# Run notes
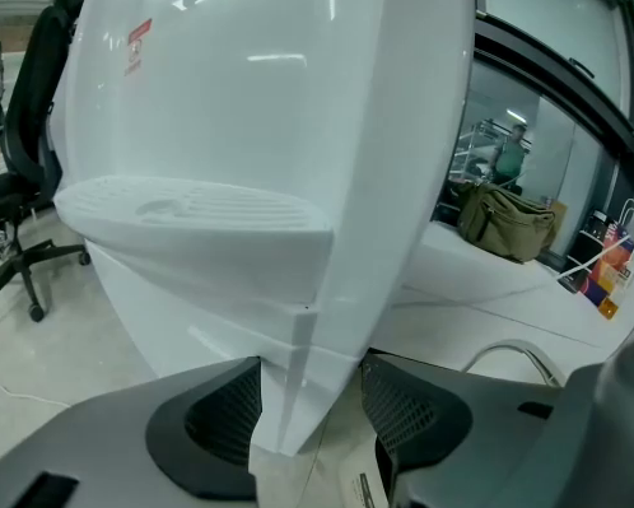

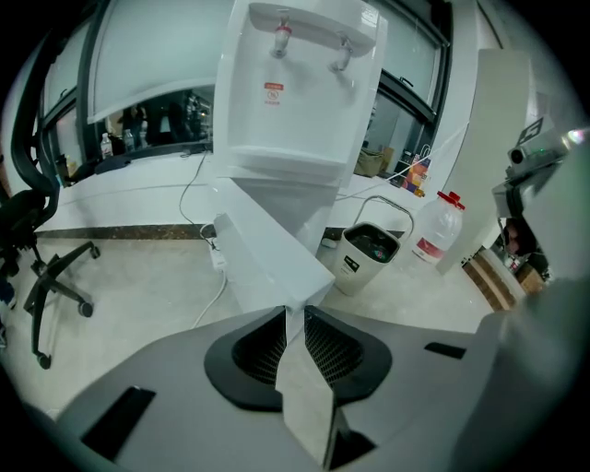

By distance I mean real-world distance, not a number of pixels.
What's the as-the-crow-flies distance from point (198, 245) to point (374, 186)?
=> About 970 millimetres
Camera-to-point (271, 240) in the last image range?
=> About 138 millimetres
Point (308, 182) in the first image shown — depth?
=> About 91 millimetres
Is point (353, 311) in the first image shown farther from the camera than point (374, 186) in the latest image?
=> No
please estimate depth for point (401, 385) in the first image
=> About 71 millimetres
